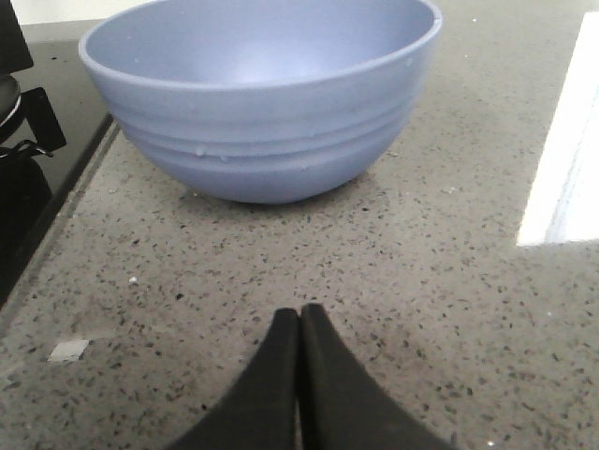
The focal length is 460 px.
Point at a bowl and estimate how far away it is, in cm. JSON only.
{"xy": [263, 104], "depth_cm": 14.6}
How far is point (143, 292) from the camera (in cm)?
17.7
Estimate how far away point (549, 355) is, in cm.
14.7
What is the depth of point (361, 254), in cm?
18.9
